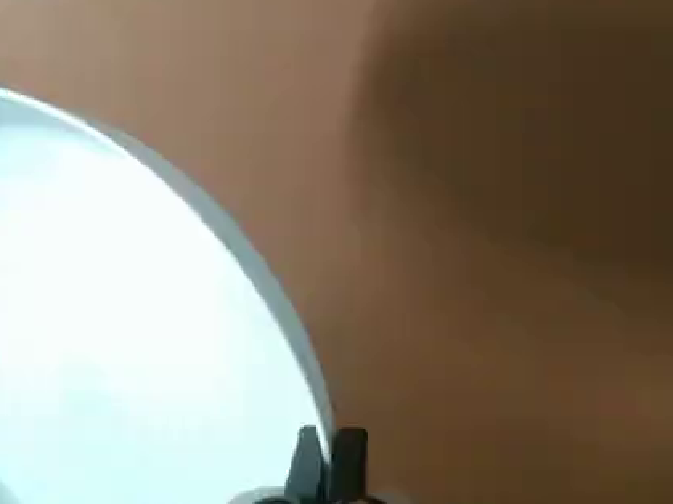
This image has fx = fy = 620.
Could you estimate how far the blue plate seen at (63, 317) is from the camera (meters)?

Maybe 0.181 m.

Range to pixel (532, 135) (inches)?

Roughly 10.3 in from the viewpoint.

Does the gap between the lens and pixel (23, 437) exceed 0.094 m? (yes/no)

yes

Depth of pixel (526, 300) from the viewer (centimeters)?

Roughly 31.1 cm.

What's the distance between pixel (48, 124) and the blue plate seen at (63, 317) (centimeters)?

They're about 6.0 cm apart.

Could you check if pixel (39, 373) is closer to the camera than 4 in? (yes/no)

no

